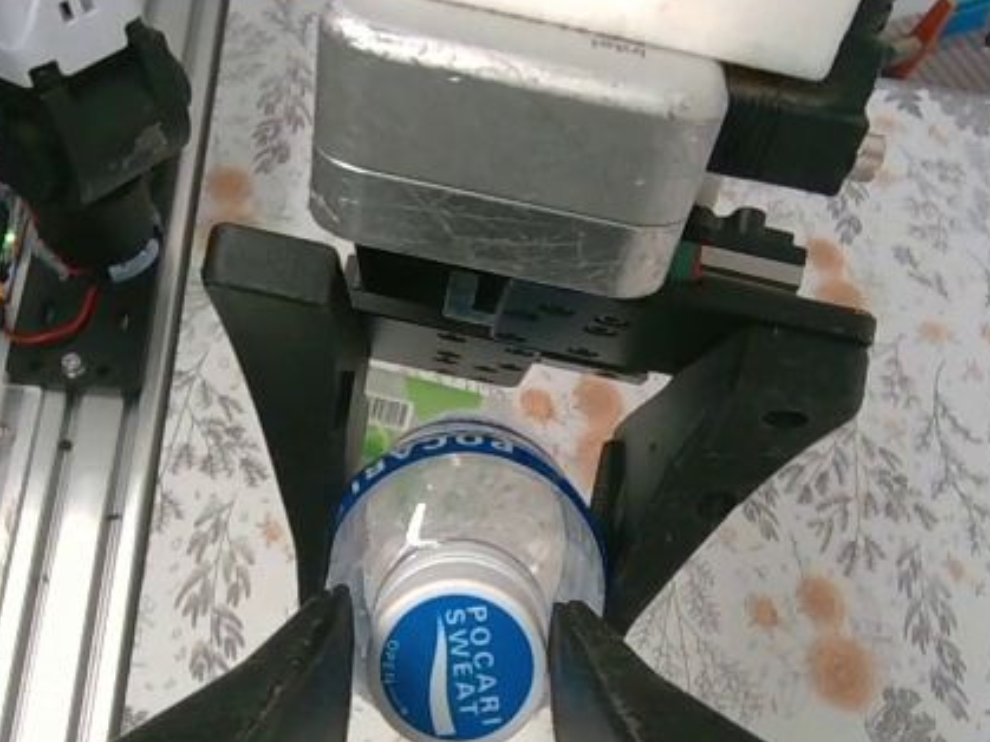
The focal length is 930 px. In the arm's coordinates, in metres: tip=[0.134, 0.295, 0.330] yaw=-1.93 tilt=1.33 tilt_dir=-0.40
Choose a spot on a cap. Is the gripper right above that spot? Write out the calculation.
Cap: pixel (461, 658)
Where the gripper would land: (449, 619)
Offset right in the picture: about 0.002 m
Offset up in the picture: about -0.006 m
Picture right, in the arm's axes = (cos(yaw), sin(yaw)) = (cos(-1.93), sin(-1.93)) = (-0.352, -0.936)
Picture up, in the arm's axes = (-sin(yaw), cos(yaw)) = (0.936, -0.352)
Move = offset right * picture right + offset up * picture up = 0.002 * (-0.352, -0.936) + (-0.006) * (0.936, -0.352) = (-0.006, 0.000) m
New position = tip + move = (0.134, 0.295) + (-0.006, 0.000) = (0.128, 0.295) m
Length of the move = sqrt((-0.006)^2 + 0.000^2) = 0.006 m
Lined up (within 0.02 m)? 0.006 < 0.02, so yes
